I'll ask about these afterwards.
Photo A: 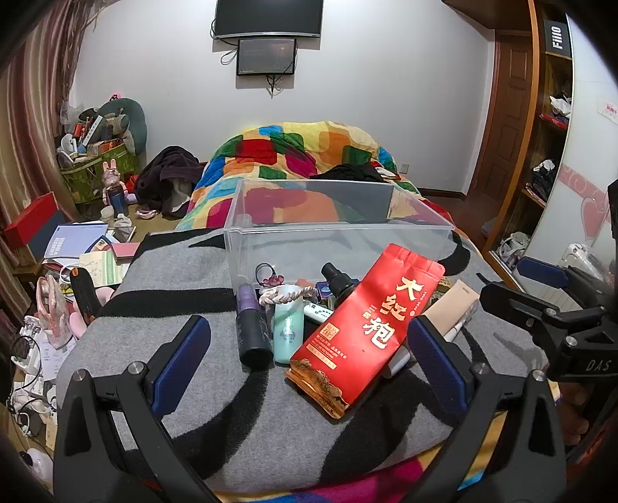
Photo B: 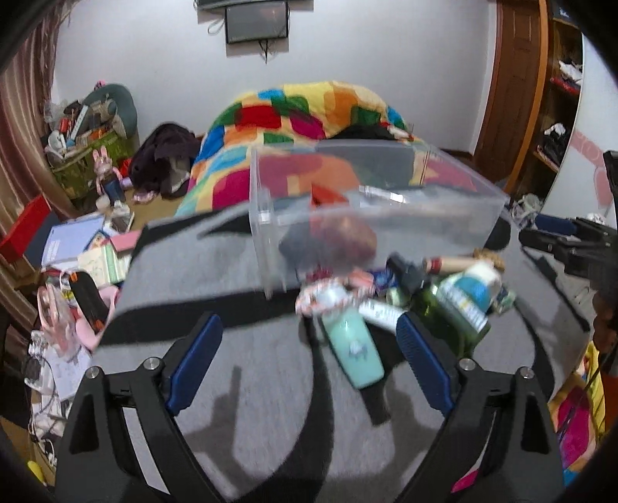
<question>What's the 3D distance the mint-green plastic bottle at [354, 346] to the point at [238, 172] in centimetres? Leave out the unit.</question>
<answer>45.6</answer>
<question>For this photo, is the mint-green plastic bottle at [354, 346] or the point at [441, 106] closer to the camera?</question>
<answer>mint-green plastic bottle at [354, 346]</answer>
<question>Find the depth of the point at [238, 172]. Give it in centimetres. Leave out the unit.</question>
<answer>48.7</answer>
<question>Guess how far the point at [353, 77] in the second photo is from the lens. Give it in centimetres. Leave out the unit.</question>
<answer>141.1</answer>
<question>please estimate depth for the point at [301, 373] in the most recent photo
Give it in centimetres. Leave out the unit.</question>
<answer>14.1</answer>
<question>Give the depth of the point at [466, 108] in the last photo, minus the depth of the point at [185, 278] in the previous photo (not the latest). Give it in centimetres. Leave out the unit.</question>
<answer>139.3</answer>
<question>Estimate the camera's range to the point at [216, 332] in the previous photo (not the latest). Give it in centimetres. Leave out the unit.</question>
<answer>19.3</answer>
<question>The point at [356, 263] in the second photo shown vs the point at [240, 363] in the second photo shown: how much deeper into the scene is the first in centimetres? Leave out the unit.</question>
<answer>4.8</answer>
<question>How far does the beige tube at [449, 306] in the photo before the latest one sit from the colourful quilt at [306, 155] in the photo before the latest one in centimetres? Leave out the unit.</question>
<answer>84.6</answer>
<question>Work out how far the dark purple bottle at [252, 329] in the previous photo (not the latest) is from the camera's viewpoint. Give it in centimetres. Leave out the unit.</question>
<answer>17.3</answer>
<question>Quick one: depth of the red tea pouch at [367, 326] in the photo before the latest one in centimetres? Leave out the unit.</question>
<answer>15.9</answer>
